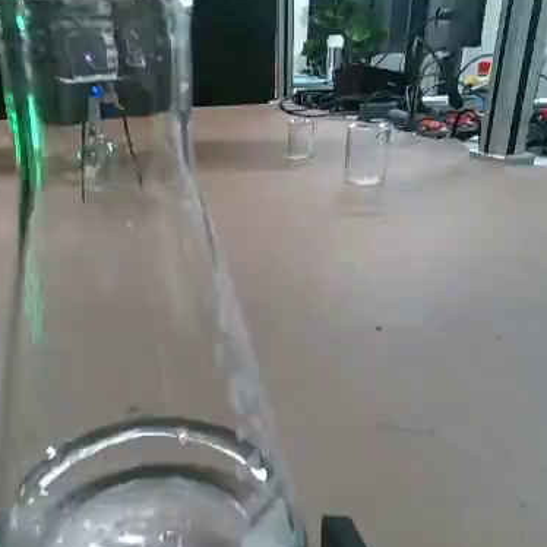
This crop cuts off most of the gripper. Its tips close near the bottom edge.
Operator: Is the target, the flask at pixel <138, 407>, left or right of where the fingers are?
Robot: left
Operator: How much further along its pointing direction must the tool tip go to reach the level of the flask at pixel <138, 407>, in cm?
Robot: about 5cm
